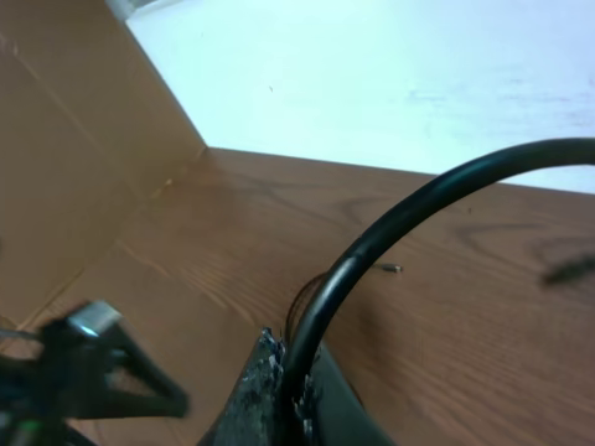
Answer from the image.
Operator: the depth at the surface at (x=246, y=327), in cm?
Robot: 58.8 centimetres
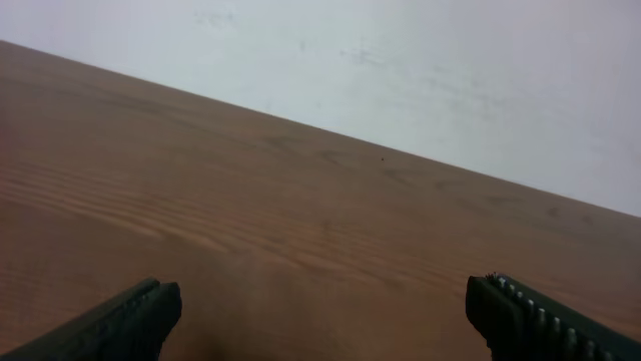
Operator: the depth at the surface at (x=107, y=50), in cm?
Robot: 54.6 centimetres
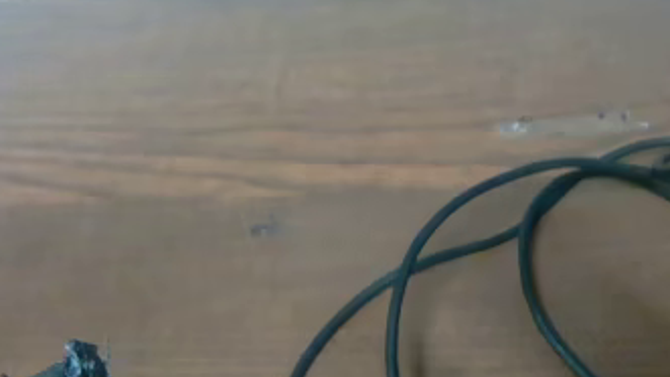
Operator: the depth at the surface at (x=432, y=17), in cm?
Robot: 43.2 centimetres
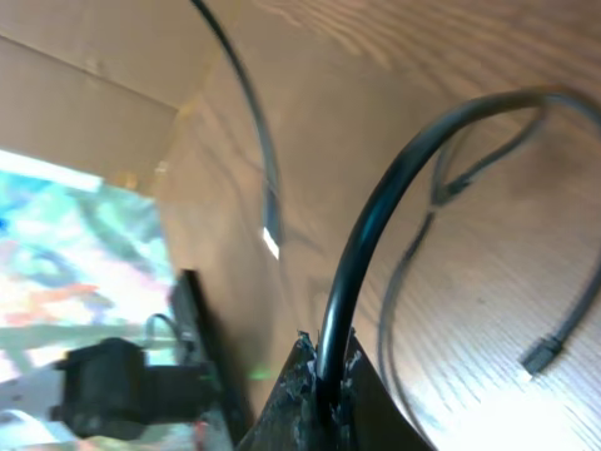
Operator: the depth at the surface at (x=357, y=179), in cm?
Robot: 39.4 centimetres
